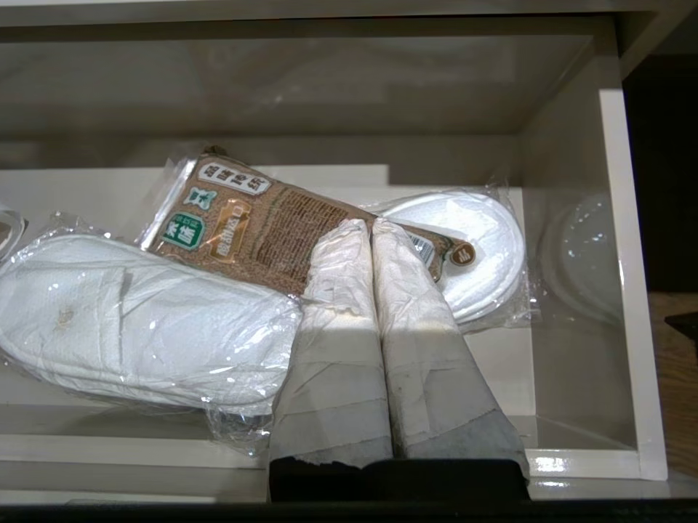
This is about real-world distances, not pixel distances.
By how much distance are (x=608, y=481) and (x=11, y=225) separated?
1.726ft

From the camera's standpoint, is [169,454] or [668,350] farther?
[668,350]

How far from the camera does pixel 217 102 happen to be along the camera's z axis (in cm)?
39.6

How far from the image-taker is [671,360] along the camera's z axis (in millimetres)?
811

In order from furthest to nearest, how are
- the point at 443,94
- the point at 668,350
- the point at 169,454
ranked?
1. the point at 668,350
2. the point at 443,94
3. the point at 169,454

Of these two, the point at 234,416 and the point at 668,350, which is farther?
the point at 668,350

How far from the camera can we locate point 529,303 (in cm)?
42.9

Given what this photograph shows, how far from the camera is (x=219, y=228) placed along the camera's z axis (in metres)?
0.39

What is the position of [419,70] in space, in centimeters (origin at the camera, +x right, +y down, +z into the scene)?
(5.1, -13.9, 34.5)

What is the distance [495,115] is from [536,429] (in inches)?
10.78

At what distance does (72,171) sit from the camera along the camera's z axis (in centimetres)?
45.7

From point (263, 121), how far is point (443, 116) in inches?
6.46

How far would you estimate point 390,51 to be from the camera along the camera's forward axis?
32.0cm

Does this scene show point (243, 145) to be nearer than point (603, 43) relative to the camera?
No

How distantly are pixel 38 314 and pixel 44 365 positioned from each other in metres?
0.04

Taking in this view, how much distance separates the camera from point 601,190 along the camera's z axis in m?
0.32

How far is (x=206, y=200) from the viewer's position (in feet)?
1.30

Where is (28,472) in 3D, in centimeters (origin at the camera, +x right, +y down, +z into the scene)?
(-18.3, 12.1, 25.8)

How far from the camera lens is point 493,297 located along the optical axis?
1.311 feet

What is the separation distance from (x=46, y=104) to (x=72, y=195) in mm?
92

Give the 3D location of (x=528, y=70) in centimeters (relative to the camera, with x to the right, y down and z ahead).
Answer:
(13.0, -13.8, 34.8)

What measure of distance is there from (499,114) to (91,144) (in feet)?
1.29

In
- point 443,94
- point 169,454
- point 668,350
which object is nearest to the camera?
point 169,454
